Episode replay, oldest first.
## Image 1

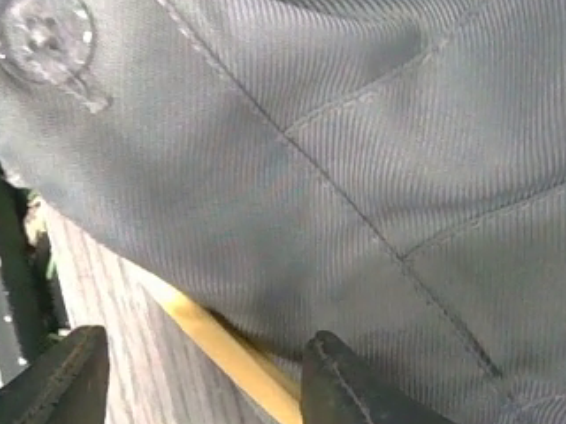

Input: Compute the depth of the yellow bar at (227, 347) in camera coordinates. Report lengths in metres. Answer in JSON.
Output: {"value_m": 0.154}
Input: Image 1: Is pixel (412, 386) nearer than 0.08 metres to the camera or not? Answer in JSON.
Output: {"value": false}
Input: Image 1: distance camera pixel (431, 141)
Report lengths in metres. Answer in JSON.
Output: {"value_m": 0.138}
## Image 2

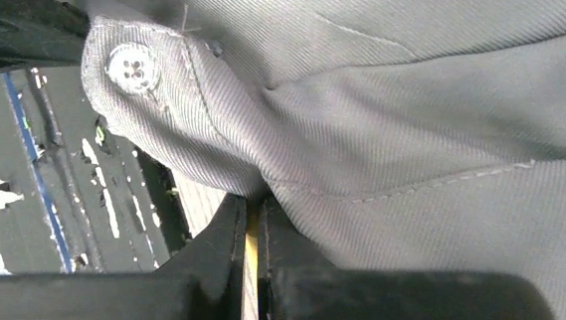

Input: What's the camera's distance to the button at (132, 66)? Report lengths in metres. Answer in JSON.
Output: {"value_m": 0.118}
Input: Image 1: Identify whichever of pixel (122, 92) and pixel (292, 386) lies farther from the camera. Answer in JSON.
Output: {"value": "pixel (292, 386)"}
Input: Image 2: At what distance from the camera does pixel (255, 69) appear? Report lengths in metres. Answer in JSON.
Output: {"value_m": 0.120}
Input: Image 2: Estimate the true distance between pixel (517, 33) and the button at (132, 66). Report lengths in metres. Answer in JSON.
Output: {"value_m": 0.101}
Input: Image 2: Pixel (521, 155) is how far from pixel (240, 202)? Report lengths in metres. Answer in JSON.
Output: {"value_m": 0.075}
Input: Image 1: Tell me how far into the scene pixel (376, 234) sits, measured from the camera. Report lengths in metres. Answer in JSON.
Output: {"value_m": 0.147}
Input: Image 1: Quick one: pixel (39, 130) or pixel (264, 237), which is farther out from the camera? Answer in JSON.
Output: {"value": "pixel (264, 237)"}
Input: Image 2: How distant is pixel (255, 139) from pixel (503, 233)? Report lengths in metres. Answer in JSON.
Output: {"value_m": 0.069}
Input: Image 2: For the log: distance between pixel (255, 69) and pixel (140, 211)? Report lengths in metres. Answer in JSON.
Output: {"value_m": 0.110}
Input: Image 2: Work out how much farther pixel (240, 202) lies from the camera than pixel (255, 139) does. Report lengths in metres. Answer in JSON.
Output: {"value_m": 0.020}
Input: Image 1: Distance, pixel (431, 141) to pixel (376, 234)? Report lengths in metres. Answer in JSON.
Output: {"value_m": 0.020}
